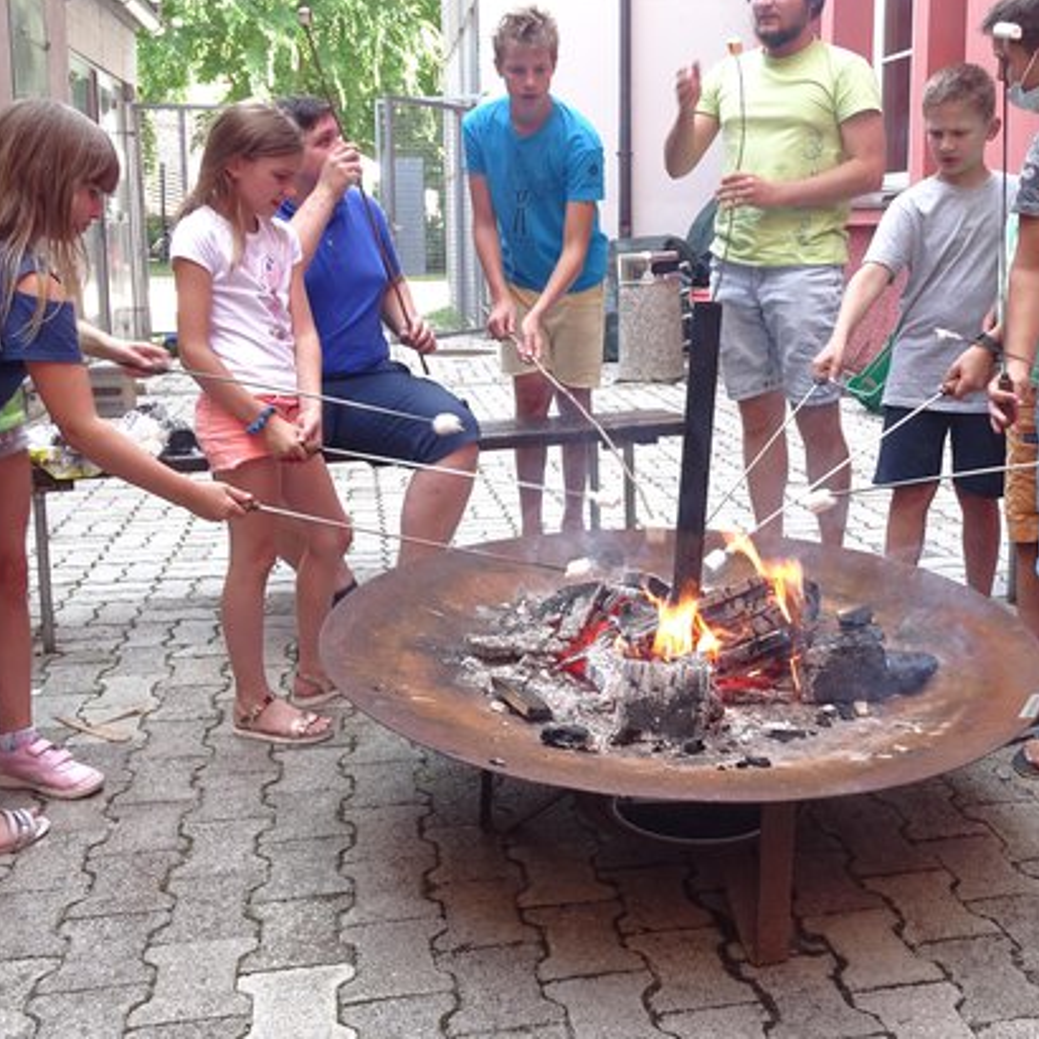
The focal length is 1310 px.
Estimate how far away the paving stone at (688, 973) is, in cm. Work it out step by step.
Endpoints: (645, 997), (757, 997)
Real span: about 22.3 cm
Span in the image = 757 - 645 = 112 px
Distance = focal length * real span / span in the image = 1310 * 22.3 / 112 = 260.8 cm
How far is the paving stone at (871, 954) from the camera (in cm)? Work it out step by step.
Endpoints: (802, 924), (941, 979)
Real span: about 30.6 cm
Span in the image = sqrt((941 - 802)^2 + (979 - 924)^2) = 149 px
Distance = focal length * real span / span in the image = 1310 * 30.6 / 149 = 269.0 cm
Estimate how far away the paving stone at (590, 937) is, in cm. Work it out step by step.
Endpoints: (540, 967), (642, 967)
Real span: about 21.3 cm
Span in the image = 642 - 540 = 102 px
Distance = focal length * real span / span in the image = 1310 * 21.3 / 102 = 273.6 cm
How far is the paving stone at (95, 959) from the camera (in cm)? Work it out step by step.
Endpoints: (49, 977), (154, 977)
Real span: about 21.4 cm
Span in the image = 154 - 49 = 105 px
Distance = focal length * real span / span in the image = 1310 * 21.4 / 105 = 267.0 cm
